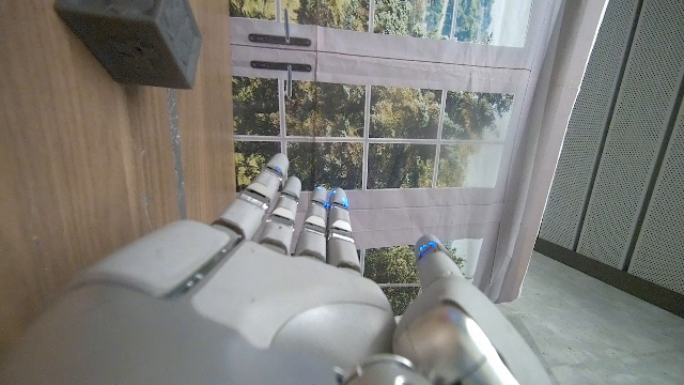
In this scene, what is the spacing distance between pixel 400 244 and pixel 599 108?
1225 mm

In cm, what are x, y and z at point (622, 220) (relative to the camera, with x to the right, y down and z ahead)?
(120.4, 8.0, 104.3)

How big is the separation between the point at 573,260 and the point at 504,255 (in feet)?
2.674

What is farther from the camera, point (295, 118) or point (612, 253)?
point (612, 253)

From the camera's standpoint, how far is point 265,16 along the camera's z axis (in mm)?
489

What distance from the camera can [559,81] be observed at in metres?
0.625

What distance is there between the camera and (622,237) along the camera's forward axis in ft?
3.420

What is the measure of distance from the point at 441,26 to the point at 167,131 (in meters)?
0.595

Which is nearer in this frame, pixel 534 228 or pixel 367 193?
pixel 367 193

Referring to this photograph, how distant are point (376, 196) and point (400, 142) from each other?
0.139m

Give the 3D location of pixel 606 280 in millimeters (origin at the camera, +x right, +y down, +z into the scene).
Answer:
(1183, 335, 1089)

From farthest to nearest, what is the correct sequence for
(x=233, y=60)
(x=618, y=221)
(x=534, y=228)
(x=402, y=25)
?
(x=618, y=221) → (x=534, y=228) → (x=402, y=25) → (x=233, y=60)

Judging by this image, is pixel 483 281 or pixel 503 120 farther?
pixel 483 281

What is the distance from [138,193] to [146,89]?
0.090 m

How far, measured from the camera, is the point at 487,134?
64.7 centimetres

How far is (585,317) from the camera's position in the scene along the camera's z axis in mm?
845

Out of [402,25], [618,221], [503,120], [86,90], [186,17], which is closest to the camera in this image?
[86,90]

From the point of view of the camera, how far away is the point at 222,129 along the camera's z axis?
1.456 ft

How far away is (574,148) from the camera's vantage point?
1.208 meters

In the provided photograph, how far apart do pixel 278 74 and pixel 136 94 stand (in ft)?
1.159

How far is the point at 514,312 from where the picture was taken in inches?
33.04

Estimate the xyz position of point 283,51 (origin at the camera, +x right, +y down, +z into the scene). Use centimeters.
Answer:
(-13.2, -29.2, 50.7)

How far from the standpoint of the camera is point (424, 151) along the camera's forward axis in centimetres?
62.6
